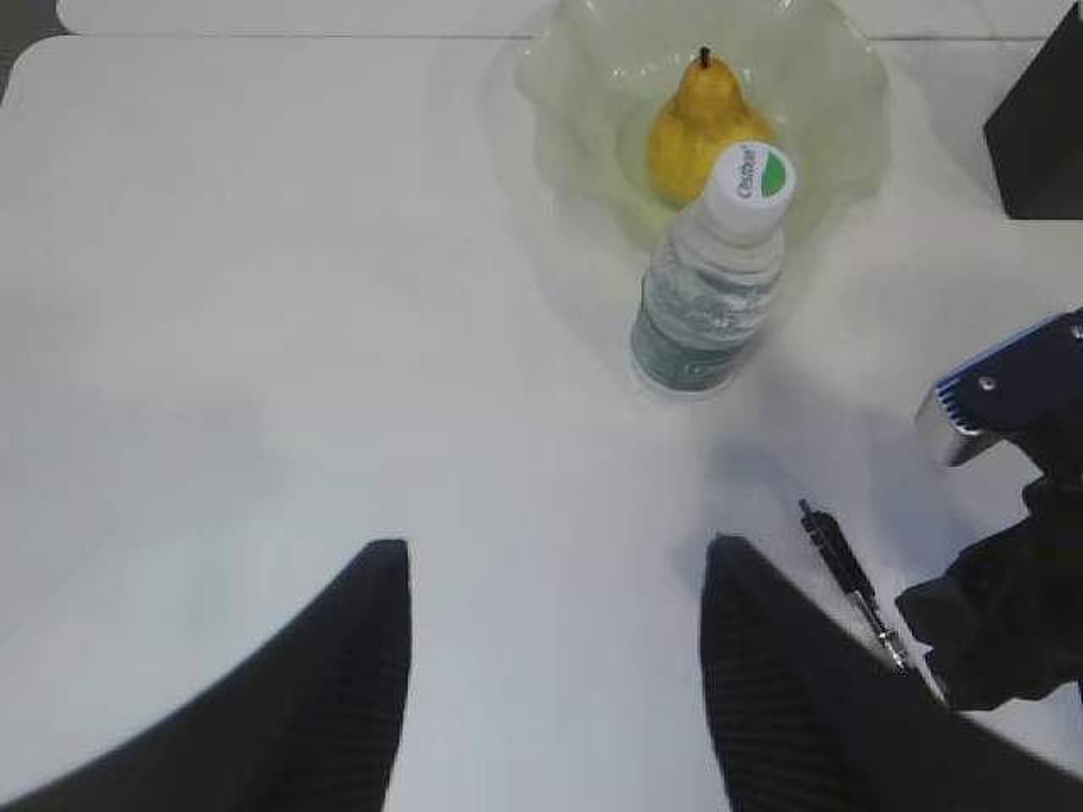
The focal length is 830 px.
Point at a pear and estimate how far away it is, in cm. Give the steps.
Position in the image: (694, 134)
Edges: (647, 161), (741, 91)
Size in the image = √((741 - 647)² + (161 - 91)²) = 117 px
Actual size ≈ 6.6 cm
Distance = focal length · actual size / size in the image = 830 · 6.6 / 117 = 46.8 cm
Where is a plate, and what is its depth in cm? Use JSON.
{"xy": [576, 87], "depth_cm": 52.2}
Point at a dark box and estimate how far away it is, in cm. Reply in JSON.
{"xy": [1041, 127], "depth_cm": 48.0}
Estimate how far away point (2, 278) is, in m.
0.495
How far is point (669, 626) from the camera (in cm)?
41.8
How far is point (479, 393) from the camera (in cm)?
46.7
